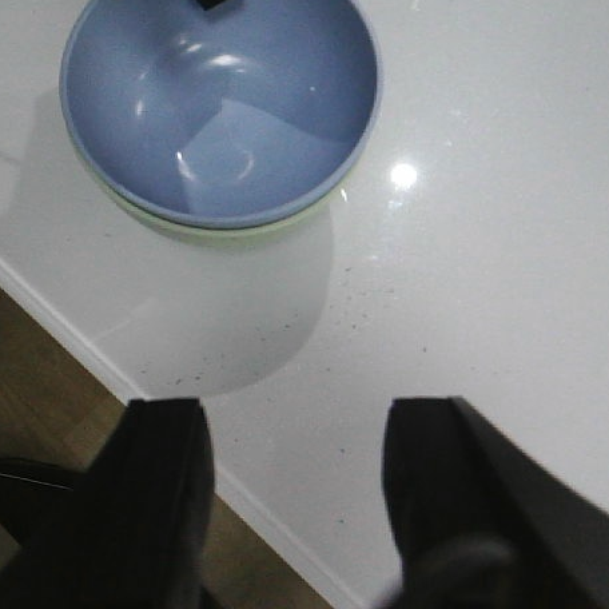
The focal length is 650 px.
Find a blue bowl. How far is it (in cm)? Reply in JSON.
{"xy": [226, 115], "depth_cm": 34.0}
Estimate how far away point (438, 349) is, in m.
0.30
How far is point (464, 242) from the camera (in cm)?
32.6
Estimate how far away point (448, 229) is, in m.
0.33
